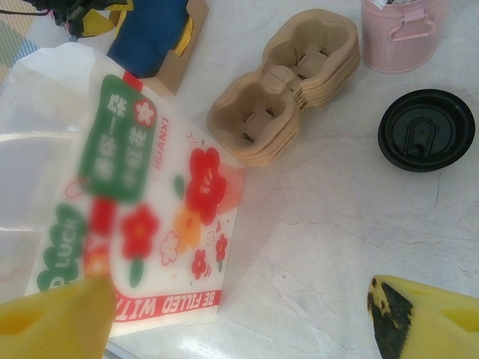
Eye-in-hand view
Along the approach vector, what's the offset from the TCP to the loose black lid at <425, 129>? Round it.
about 26 cm
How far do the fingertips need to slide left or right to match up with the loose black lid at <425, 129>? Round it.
right by 21 cm
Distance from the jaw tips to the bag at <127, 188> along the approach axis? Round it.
about 14 cm
